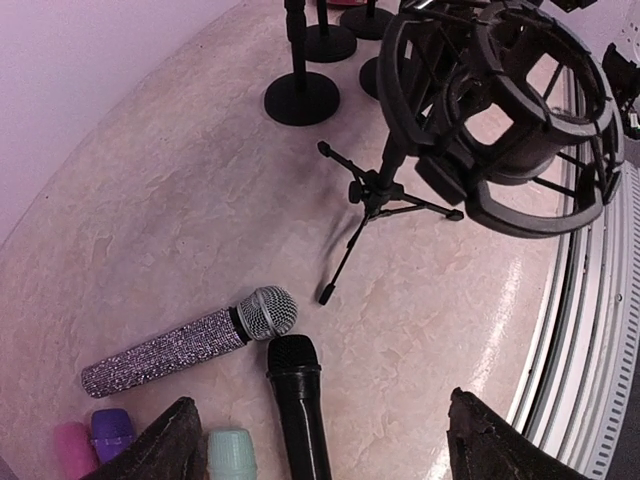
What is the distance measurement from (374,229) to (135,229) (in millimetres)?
293

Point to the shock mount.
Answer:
(530, 215)

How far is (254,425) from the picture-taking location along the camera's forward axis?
30.4cm

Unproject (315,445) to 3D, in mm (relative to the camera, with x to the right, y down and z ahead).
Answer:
(-5, 175, 268)

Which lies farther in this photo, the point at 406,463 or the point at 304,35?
the point at 304,35

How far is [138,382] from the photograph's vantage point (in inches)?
11.77

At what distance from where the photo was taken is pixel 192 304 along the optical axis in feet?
1.182

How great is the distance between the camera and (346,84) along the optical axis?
508 millimetres

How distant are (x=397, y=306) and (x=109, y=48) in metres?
0.570

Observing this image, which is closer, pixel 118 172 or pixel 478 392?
pixel 478 392

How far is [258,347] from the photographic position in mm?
340

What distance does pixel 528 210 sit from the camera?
0.403 metres

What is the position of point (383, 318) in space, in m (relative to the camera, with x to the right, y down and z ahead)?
(0.063, 0.079, 0.350)

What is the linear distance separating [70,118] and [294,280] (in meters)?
0.441

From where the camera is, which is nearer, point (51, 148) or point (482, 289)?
point (482, 289)

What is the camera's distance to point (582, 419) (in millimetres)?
283

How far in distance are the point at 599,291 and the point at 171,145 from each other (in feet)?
2.009

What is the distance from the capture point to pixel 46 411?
298 millimetres
